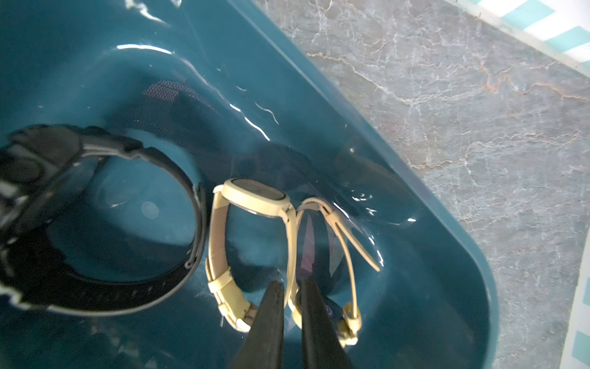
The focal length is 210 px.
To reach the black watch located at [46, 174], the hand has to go left.
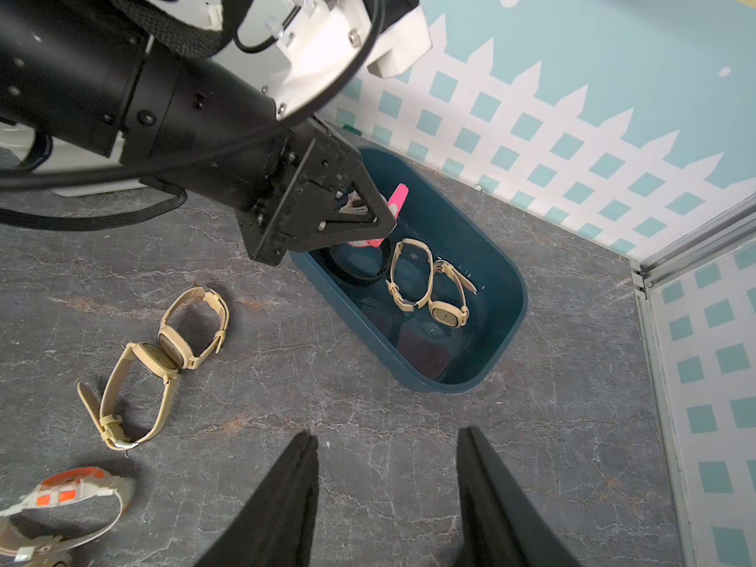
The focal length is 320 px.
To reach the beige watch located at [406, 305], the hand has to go right.
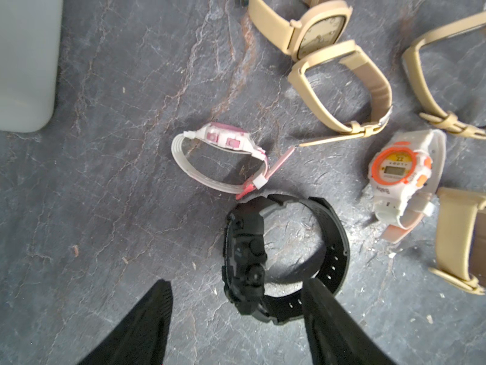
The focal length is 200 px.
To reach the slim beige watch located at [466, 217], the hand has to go right.
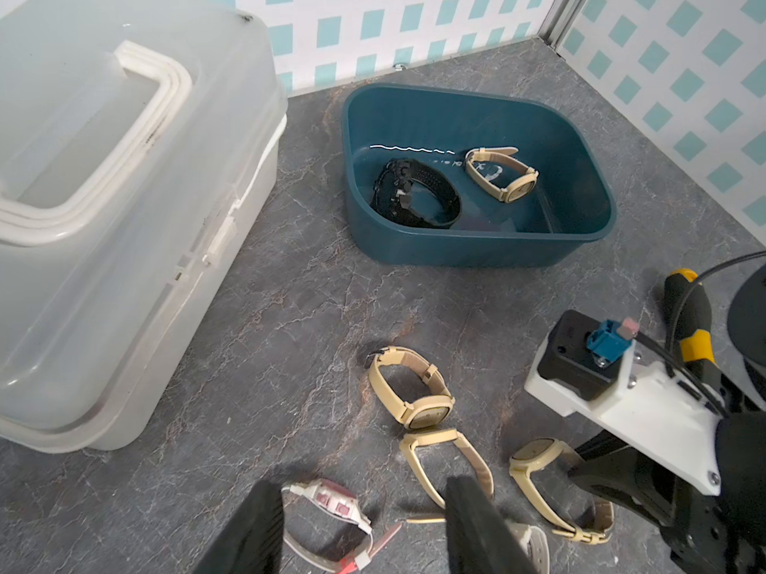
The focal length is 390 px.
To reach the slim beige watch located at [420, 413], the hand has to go right.
